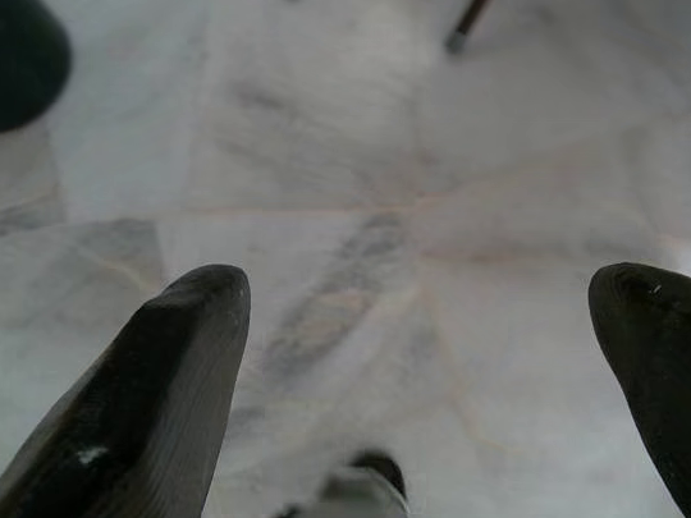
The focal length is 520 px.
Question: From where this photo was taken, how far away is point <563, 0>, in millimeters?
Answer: approximately 826 mm

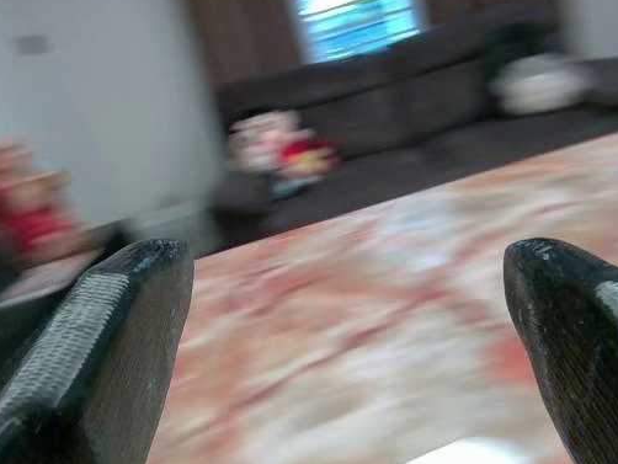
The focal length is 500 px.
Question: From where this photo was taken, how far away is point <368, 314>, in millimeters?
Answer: approximately 484 mm

